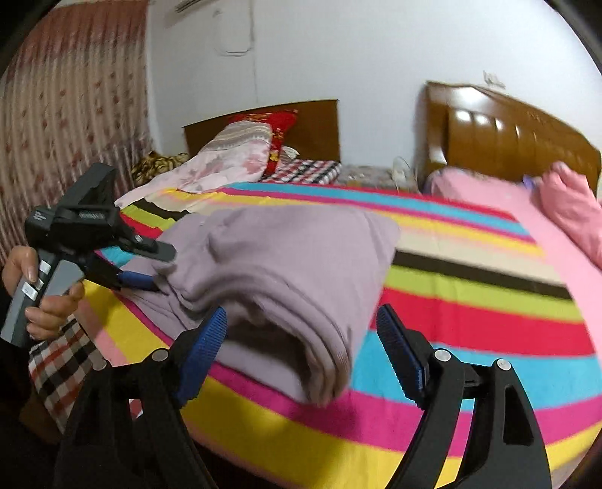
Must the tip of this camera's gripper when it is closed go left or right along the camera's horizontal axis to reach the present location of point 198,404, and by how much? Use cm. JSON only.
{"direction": "left", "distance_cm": 8.4}

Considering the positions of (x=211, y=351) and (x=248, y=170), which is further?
(x=248, y=170)

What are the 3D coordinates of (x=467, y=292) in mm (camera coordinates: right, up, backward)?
(202, -53, -231)

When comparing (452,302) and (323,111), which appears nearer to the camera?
(452,302)

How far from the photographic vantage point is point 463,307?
0.697 ft

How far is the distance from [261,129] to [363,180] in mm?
694

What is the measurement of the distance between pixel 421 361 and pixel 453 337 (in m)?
0.164

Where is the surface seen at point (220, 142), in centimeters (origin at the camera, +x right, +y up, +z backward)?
(-56.4, 73.1, -140.6)

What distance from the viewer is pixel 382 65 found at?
113.0cm

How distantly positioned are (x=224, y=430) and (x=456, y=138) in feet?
5.299

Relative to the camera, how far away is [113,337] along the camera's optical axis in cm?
18.5

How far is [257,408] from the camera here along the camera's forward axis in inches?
5.62

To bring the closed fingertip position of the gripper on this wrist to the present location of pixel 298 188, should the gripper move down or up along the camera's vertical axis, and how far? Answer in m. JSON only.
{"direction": "up", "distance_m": 0.196}

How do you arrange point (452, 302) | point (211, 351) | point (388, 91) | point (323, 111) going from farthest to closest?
1. point (323, 111)
2. point (388, 91)
3. point (452, 302)
4. point (211, 351)

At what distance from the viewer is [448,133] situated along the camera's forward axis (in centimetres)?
111.1

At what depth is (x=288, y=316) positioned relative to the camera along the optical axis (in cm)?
13.2

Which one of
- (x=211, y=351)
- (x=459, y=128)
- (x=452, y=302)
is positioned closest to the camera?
(x=211, y=351)

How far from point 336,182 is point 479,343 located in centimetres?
122.1

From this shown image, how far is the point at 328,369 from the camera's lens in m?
0.129

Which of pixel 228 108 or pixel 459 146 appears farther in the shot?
pixel 228 108

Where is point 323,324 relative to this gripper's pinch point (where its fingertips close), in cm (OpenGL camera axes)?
(1.1, -0.7, -0.1)

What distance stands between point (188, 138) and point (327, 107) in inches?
53.97

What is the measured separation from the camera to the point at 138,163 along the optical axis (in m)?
1.769

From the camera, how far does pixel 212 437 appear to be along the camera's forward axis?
12.0 centimetres

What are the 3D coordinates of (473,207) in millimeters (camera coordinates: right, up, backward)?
(428, 104, -462)

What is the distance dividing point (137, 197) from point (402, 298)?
1396mm

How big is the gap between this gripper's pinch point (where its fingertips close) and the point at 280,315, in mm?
15
